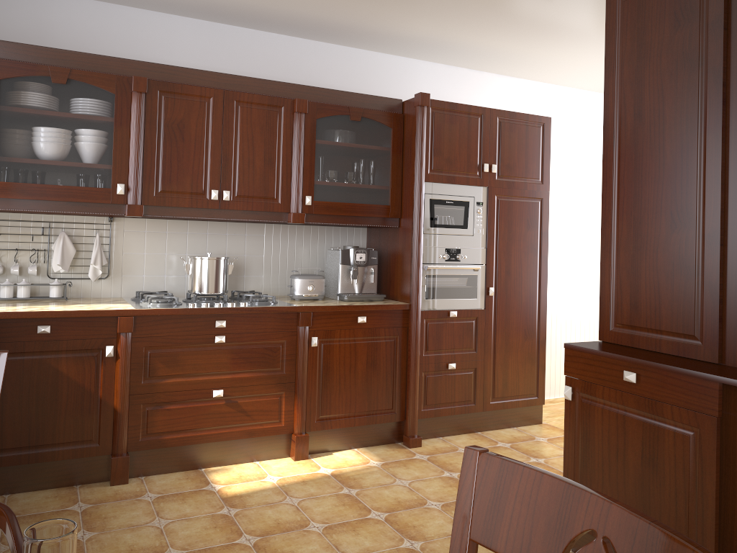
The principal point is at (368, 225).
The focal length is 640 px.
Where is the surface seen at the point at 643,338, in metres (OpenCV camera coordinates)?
(1.00, 0.41, 2.32)

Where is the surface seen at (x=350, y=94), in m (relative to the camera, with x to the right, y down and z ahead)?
(-0.11, -0.76, 3.70)

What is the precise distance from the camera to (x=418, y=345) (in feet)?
12.0

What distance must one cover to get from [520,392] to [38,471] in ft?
9.00

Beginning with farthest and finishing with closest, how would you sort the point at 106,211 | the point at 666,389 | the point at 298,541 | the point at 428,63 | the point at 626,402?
1. the point at 428,63
2. the point at 106,211
3. the point at 298,541
4. the point at 626,402
5. the point at 666,389

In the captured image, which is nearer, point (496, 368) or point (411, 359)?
point (411, 359)

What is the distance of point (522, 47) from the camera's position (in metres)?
4.09

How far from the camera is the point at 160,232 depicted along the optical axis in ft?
12.0

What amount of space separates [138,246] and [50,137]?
0.83m

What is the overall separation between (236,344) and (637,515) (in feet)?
9.48

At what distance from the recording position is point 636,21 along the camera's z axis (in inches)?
94.7

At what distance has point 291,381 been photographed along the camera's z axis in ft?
11.1

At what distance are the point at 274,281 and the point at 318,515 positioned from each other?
1.58 metres

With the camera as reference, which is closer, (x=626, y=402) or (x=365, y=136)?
(x=626, y=402)

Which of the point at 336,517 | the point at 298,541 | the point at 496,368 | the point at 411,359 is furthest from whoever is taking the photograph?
the point at 496,368

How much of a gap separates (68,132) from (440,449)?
2.57 meters

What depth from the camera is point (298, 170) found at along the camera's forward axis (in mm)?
3507

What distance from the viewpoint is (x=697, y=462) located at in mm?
1938

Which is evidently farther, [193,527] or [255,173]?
[255,173]

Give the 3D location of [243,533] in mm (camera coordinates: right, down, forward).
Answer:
(-491, 1212, 2501)

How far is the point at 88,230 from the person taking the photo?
3471mm

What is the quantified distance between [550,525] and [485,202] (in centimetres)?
345

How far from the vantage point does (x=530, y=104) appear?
16.0 ft
